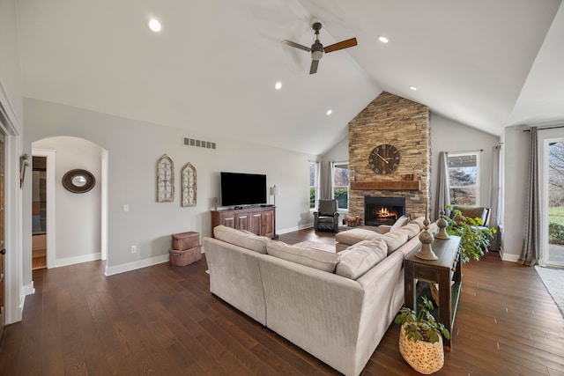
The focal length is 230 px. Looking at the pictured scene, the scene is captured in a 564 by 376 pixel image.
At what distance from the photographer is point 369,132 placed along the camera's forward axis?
6.64 meters

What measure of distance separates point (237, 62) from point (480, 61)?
3.20 m

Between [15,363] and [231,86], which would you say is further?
[231,86]

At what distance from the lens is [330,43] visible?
4062 millimetres

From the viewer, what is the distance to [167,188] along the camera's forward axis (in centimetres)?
436

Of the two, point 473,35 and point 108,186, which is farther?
point 108,186

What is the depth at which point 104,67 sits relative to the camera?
9.98ft

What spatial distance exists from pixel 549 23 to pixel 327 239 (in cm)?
517

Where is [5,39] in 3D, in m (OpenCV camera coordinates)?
(-2.24, -1.21, 1.83)

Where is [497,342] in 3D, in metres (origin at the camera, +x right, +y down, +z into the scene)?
(1.96, 1.40, 2.06)

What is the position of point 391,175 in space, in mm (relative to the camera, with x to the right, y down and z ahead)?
(3031, -341, 6258)

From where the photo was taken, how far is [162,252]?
4.29 meters

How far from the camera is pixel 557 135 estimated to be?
12.5ft

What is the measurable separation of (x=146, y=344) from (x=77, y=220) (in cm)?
356

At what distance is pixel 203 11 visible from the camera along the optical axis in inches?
114

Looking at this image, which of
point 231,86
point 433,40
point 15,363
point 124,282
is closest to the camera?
point 15,363

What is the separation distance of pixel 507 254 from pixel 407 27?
4.56 meters

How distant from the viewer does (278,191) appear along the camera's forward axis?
625 cm

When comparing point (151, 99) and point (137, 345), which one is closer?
point (137, 345)

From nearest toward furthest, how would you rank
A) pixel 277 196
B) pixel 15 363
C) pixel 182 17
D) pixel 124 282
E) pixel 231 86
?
1. pixel 15 363
2. pixel 182 17
3. pixel 124 282
4. pixel 231 86
5. pixel 277 196

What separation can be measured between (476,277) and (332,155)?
5529 millimetres

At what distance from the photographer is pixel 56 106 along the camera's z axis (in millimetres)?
3232

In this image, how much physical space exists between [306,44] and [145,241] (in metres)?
4.54
